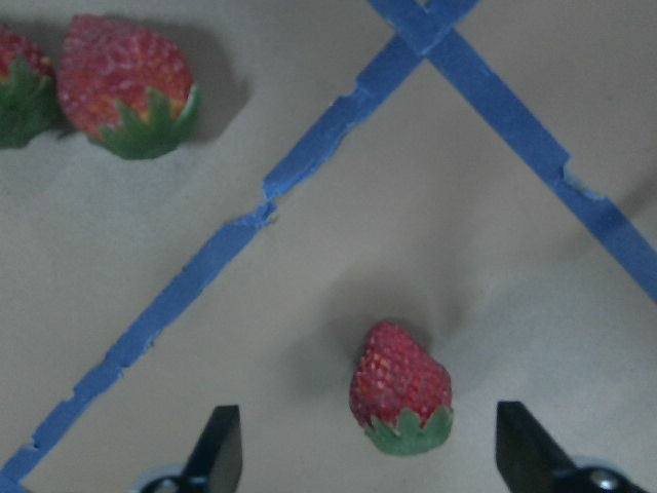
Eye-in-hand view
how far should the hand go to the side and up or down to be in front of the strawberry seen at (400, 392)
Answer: 0.8 cm right, then 1.9 cm up
